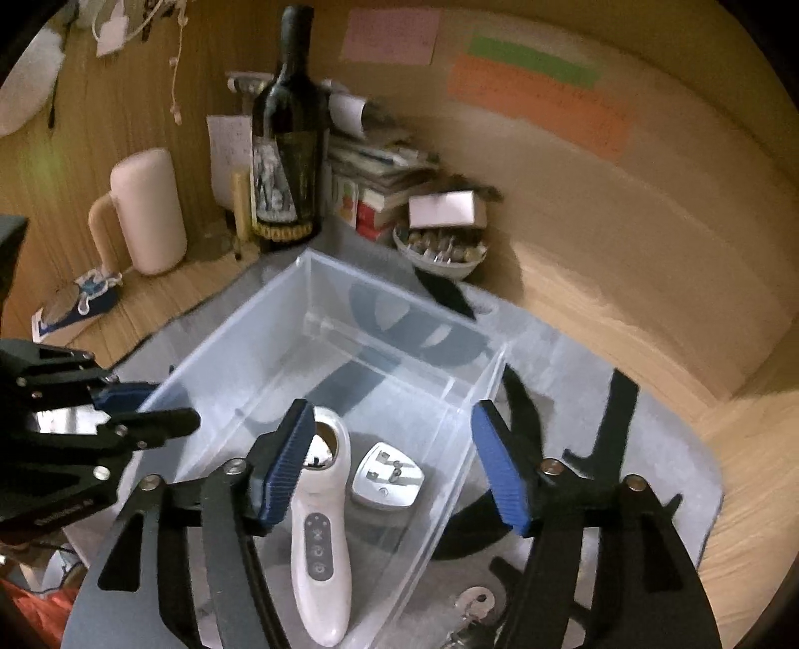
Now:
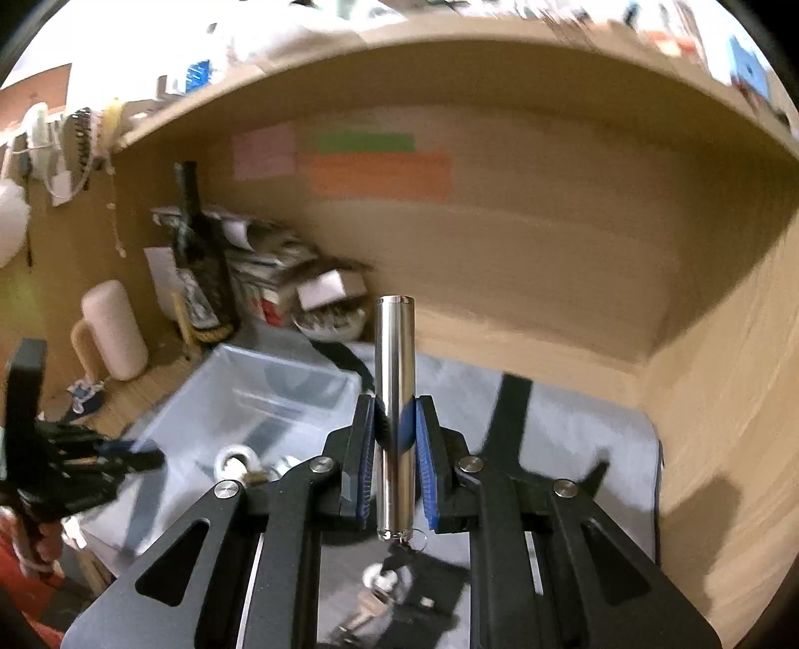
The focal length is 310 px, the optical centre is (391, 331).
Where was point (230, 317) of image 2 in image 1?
[313, 214]
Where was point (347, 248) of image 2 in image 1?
[478, 170]
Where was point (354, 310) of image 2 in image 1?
[474, 244]
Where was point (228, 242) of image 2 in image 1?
[332, 122]
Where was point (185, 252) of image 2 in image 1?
[271, 120]
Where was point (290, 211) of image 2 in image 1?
[410, 108]
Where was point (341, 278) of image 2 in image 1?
[473, 201]
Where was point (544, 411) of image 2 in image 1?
[645, 424]
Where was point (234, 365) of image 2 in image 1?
[318, 279]
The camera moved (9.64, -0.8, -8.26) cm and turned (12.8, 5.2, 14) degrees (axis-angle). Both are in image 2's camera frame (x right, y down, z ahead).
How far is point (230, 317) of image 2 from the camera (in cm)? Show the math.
In image 1: (313, 214)
Lens distortion: too large to triangulate
Depth by eye ≈ 39.5 cm
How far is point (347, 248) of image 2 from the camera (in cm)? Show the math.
In image 1: (478, 170)
Lens distortion: too large to triangulate
Depth by eye ≈ 45.2 cm
